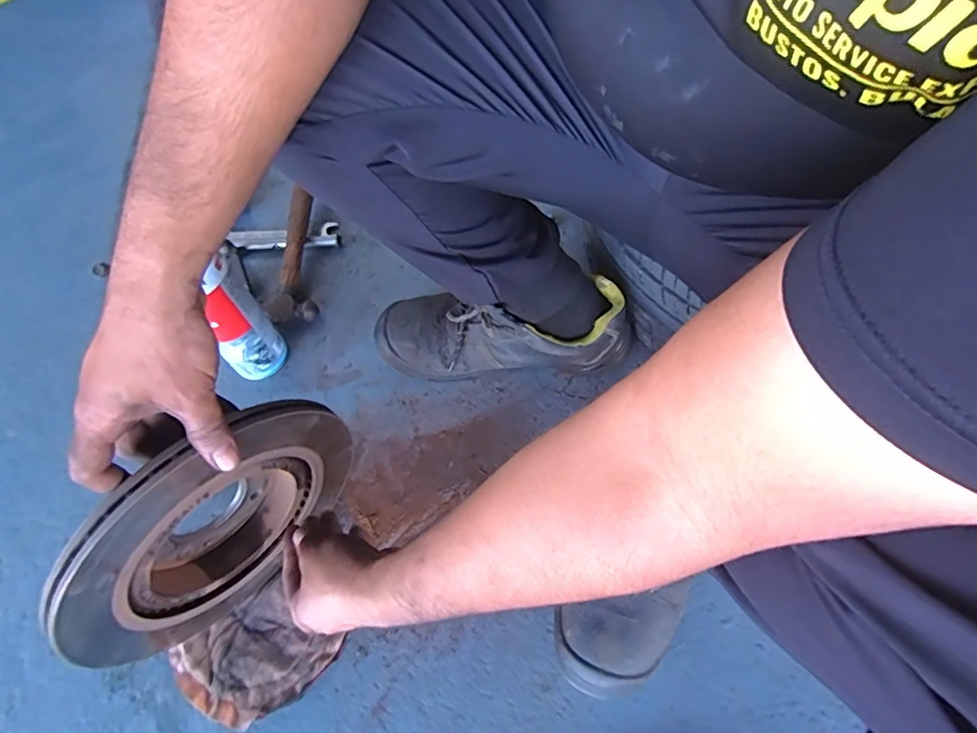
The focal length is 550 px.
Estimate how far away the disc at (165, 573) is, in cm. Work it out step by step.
Edge pixels: (54, 651), (339, 417)
Actual size ≈ 30.1 cm
Size in pixels = √((339 - 54)² + (651 - 417)²) = 369 px
Distance = focal length × actual size / size in pixels = 550 × 30.1 / 369 = 44.9 cm
